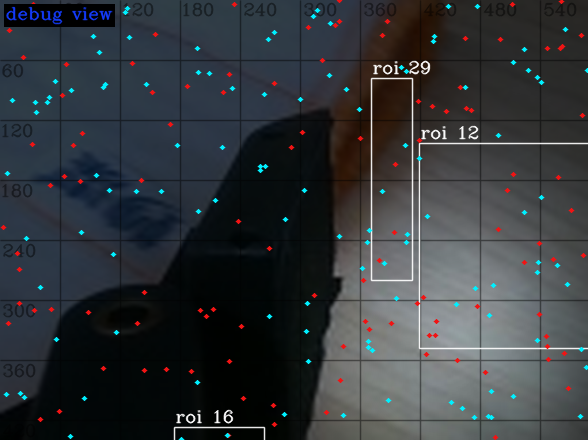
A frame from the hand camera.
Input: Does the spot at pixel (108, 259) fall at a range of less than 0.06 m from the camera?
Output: No
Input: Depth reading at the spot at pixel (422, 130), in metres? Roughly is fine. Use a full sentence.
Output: The range from the camera to the spot at pixel (422, 130) is 0.17 m.
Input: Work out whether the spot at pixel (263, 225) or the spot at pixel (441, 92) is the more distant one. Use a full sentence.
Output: In terms of distance to the camera, between the spot at pixel (263, 225) and the spot at pixel (441, 92) the larger belongs to the spot at pixel (441, 92).
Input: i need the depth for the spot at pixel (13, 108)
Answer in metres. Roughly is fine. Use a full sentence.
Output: The spot at pixel (13, 108) sits 0.17 m from the camera.
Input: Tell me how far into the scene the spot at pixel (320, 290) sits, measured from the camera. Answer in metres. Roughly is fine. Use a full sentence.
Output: The picture puts the spot at pixel (320, 290) at a depth of 0.09 m.
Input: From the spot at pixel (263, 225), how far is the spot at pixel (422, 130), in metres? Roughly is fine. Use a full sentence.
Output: A straight line from the spot at pixel (263, 225) to the spot at pixel (422, 130) would be 0.10 m long.
